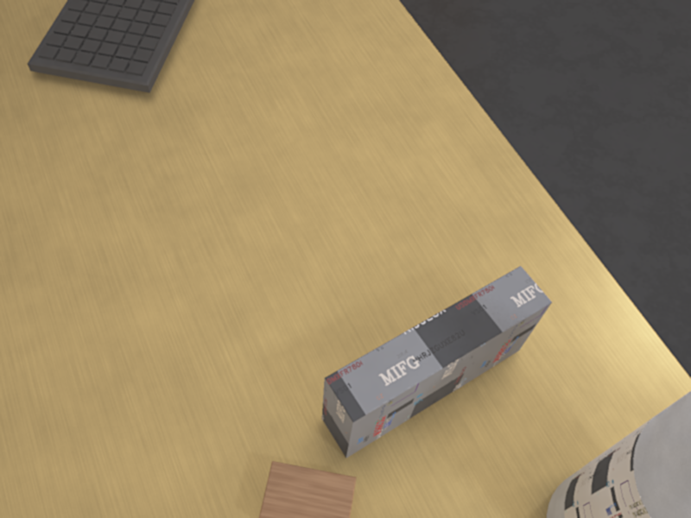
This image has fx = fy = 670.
What is the direct line distance between the box @ (x=430, y=360) and the point at (x=149, y=14)? Round it. Tell me briefly. Answer: approx 51 cm
What's farther from the viewpoint: the point at (x=149, y=14) or the box @ (x=430, y=360)? Tell me briefly. Answer: My answer is the point at (x=149, y=14).
If you stretched a string from the point at (x=318, y=507) straight to the point at (x=505, y=359), how long would it be? Round it. Tell me briefly. Answer: About 20 cm apart.
Let me know the depth of the point at (x=554, y=479). Round it. Tell me briefly. Answer: 51 cm, roughly.
Could you estimate how far the point at (x=330, y=241) is from the camera? Round it. Tell me briefly. Answer: Its depth is about 62 cm.
From the camera, how far is the point at (x=274, y=442)? Round it. Tell me briefly. Answer: I'd estimate 52 cm.
From where this photo was taken, how far away is the point at (x=318, y=507)? Round it. Tell me briefly. Answer: Maybe 46 cm.
